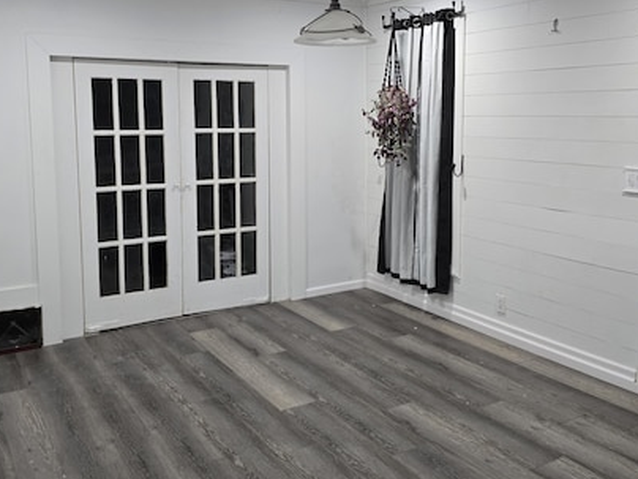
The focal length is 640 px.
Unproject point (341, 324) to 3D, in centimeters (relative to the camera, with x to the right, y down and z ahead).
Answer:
(18, 66, 512)

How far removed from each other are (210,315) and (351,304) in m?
1.20

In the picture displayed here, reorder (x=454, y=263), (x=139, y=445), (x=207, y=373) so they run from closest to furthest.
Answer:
(x=139, y=445) → (x=207, y=373) → (x=454, y=263)

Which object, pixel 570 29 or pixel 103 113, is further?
pixel 103 113

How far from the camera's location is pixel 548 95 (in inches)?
159

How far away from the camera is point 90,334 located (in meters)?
4.94

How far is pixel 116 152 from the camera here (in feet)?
15.9

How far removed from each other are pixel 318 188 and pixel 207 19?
5.66 feet

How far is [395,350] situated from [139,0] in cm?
318

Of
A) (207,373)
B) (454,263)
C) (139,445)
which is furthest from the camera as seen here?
(454,263)

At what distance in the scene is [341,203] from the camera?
5876mm

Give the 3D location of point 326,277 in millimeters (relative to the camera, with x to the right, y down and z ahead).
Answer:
(66, 339, 5922)

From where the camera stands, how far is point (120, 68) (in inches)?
187

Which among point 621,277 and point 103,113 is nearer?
point 621,277

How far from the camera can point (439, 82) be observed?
4.80 m

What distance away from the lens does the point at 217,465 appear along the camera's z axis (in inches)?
124

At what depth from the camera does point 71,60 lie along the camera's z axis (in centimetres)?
458

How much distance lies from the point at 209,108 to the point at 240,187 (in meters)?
0.71

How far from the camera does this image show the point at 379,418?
3590 millimetres

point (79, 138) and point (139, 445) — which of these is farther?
point (79, 138)

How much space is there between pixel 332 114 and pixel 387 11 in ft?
3.29

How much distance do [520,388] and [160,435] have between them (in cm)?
210

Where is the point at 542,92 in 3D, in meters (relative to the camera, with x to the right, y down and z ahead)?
(1.45, -0.96, 4.09)
